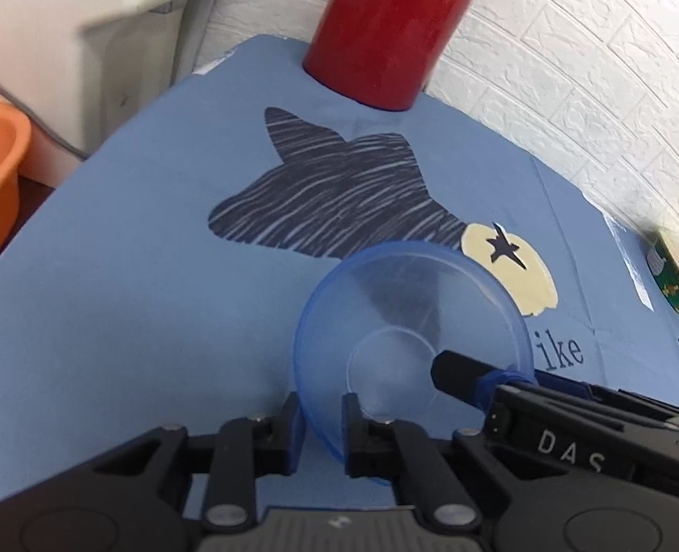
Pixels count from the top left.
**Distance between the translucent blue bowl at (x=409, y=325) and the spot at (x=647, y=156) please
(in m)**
About 0.556 meters.

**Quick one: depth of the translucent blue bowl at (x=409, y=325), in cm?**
Depth: 18.0 centimeters.

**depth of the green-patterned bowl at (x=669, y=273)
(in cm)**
Depth: 44.1 centimeters.

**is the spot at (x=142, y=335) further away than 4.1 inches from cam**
yes

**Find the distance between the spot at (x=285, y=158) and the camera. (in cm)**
26.7 centimeters, roughly.

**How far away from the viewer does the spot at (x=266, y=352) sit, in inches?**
About 6.9 inches from the camera.

